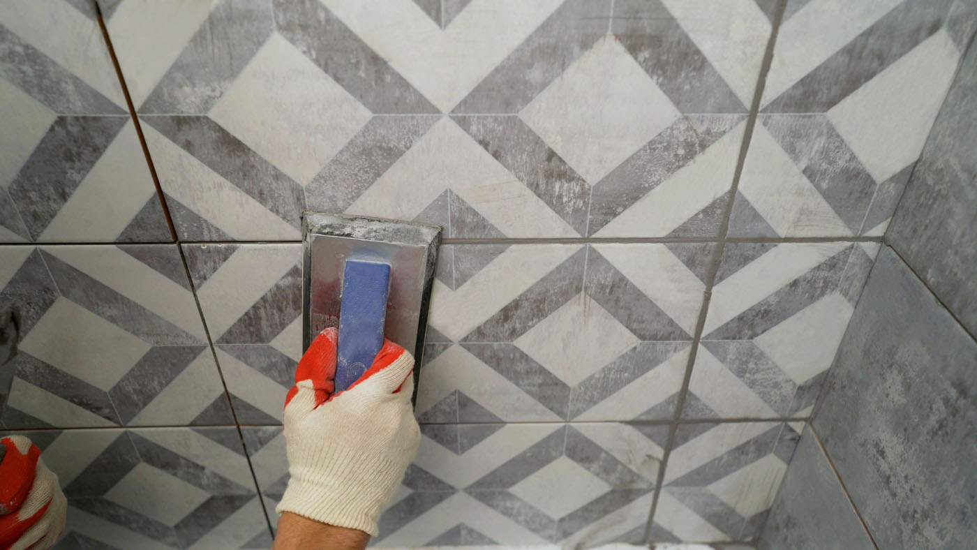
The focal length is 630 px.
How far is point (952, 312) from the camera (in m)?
0.504
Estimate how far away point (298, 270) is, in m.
0.582
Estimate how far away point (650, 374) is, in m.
0.657
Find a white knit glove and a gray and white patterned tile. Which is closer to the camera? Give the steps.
White knit glove: at (348, 435), depth ≈ 53.3 cm
Gray and white patterned tile: at (561, 331), depth ≈ 62.6 cm
Comparison: 53.3 < 62.6
Closer: white knit glove
